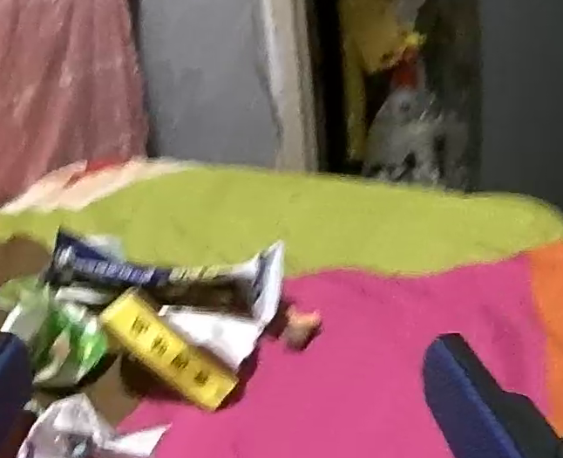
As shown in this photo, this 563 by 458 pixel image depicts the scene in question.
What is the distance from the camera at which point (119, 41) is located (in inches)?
27.97

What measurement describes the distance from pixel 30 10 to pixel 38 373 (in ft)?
1.537

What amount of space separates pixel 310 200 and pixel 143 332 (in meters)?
0.227

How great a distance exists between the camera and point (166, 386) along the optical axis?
22.8 centimetres

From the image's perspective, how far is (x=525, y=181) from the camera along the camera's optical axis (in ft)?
3.748

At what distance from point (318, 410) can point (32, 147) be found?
47.2cm

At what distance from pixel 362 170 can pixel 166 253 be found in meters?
1.461

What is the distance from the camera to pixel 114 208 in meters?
0.430

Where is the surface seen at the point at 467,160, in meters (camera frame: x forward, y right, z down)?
(1.291, 0.473, -0.166)

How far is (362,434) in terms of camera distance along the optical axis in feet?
0.653

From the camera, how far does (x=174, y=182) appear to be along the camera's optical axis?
1.508 ft

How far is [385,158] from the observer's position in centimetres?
168.5

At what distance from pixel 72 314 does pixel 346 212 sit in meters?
0.205

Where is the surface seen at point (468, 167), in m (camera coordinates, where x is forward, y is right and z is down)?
(1.273, 0.468, -0.144)

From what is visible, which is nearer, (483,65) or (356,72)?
(483,65)

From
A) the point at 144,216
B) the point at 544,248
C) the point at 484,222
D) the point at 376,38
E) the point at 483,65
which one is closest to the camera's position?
the point at 544,248

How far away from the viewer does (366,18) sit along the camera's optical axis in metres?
1.614

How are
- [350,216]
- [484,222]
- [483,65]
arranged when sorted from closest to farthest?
[484,222] → [350,216] → [483,65]

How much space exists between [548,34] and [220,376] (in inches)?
43.21

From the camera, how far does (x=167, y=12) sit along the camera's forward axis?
79.4cm

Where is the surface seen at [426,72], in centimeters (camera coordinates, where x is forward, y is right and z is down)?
(164.4, 47.9, -49.5)

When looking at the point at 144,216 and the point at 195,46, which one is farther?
the point at 195,46

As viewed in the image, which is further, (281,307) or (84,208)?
(84,208)
